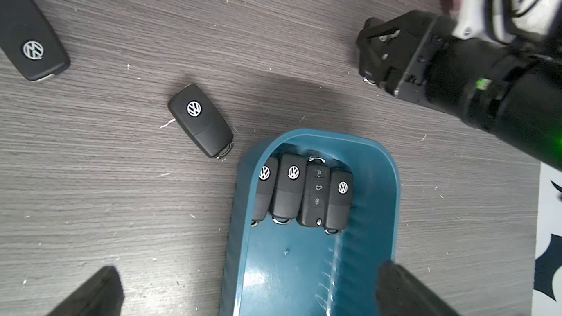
Hey, is the black car key located at (19, 27) within 9 centimetres of your fingertips right now? Write 1 for yes and 0 for no.

0

